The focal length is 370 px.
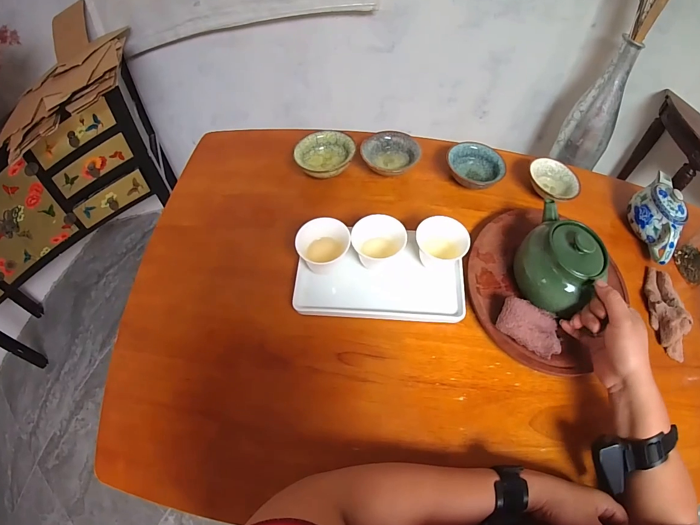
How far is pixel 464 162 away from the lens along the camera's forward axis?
0.542m

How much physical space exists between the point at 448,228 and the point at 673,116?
1.000 meters

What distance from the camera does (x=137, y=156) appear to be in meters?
0.842

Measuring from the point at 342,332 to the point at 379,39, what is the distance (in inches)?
38.04

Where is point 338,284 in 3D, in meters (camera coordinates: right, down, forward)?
(-0.014, 0.026, 0.441)

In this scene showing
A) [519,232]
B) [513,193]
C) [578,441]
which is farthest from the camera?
[513,193]

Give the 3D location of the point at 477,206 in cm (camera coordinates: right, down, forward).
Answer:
(18.5, -8.6, 52.3)

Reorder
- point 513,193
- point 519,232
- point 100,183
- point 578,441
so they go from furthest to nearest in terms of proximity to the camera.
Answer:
point 100,183 → point 513,193 → point 519,232 → point 578,441

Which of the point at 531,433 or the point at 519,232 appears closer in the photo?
the point at 531,433

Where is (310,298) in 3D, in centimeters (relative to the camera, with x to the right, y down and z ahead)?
(-4.7, 4.1, 43.5)

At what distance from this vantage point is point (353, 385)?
0.397 metres

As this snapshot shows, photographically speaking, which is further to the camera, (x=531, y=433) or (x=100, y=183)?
(x=100, y=183)

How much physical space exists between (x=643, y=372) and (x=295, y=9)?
105.4cm

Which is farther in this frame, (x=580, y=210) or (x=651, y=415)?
(x=580, y=210)

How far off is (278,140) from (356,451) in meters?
0.489

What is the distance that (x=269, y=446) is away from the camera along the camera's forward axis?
14.34 inches

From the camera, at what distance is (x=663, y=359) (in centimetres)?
38.2

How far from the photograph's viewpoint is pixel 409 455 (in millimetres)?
357

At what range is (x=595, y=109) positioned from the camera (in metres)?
0.954

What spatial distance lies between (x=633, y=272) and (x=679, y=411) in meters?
0.230

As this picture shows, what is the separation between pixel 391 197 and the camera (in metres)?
0.528

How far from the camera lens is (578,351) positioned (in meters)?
0.388

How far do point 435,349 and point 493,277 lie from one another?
0.394 ft
